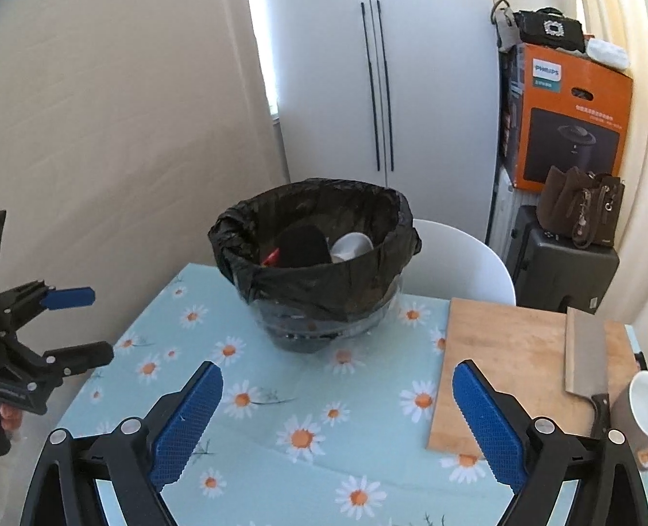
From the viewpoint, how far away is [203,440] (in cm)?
32.1

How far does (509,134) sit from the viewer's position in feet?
2.953

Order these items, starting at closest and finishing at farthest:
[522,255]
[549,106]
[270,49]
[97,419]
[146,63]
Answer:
[97,419] < [146,63] < [549,106] < [522,255] < [270,49]

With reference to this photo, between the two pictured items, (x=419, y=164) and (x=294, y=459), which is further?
(x=419, y=164)

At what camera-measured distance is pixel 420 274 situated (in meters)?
0.543

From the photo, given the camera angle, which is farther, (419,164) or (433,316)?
(419,164)

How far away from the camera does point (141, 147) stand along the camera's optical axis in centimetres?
54.6

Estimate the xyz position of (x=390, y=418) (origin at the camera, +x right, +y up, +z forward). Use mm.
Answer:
(81, -189, 321)

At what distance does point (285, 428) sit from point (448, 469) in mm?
205

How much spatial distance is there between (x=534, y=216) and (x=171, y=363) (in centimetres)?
109.9

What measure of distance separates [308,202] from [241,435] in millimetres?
368

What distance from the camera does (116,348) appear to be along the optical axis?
1.556 feet

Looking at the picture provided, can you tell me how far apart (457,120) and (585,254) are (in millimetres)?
721

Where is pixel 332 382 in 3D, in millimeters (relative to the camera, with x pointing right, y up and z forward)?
(11, -161, 377)

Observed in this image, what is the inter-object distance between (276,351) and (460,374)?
0.366 metres

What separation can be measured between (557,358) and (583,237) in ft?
1.913

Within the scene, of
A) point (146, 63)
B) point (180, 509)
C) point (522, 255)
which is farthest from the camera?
point (522, 255)

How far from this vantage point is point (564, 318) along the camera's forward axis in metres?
0.361

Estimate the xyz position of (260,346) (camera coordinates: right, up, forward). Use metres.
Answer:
(-0.099, -0.129, 0.446)

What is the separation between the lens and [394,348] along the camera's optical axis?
408mm

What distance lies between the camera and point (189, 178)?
0.696m

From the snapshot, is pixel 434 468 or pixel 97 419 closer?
pixel 434 468

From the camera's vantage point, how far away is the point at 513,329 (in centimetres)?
37.0
